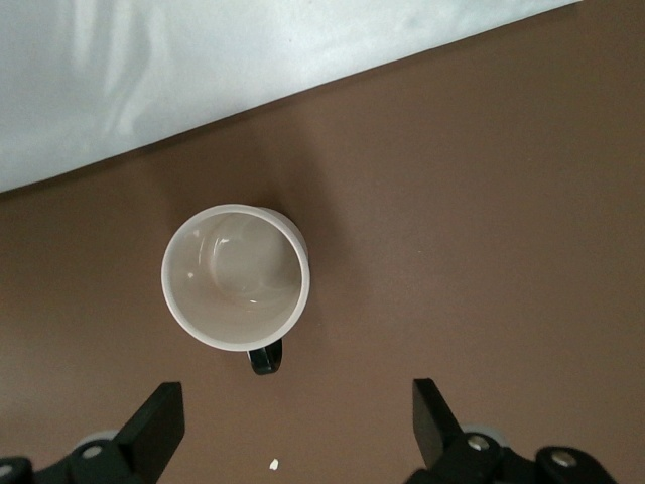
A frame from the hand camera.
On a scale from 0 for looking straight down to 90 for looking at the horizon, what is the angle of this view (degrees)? 7 degrees
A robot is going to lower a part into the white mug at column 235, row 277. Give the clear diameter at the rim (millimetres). 90 millimeters
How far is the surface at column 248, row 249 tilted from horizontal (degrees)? 1 degree
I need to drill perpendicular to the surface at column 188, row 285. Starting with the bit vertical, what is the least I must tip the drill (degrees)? 87 degrees
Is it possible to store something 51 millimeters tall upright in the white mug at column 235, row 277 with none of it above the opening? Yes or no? yes
